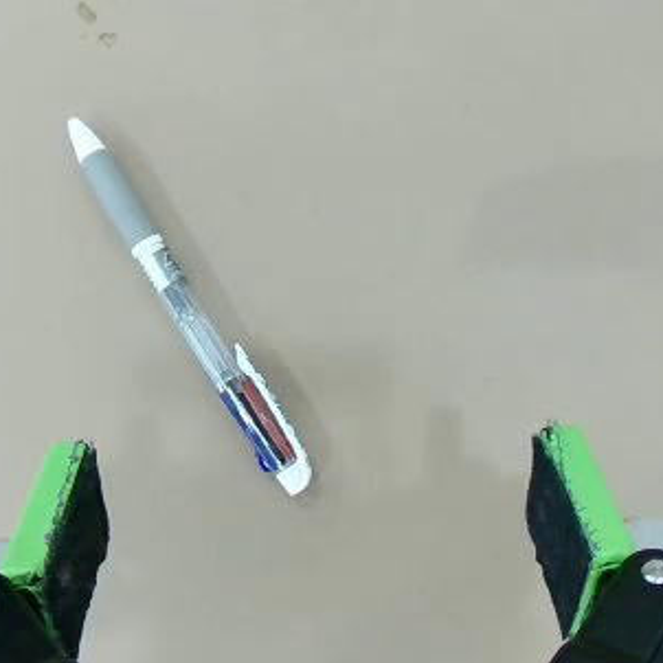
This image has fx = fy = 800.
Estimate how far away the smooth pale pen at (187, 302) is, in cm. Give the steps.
True size ≈ 13.9 cm
Edges: (76, 119), (302, 490)
Size in the image = √((302 - 76)² + (490 - 119)²) = 434 px
Depth = focal length · true size / size in the image = 800 · 13.9 / 434 = 25.6 cm
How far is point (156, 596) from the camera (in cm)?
24.2
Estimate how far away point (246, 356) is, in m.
0.24
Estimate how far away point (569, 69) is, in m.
0.24
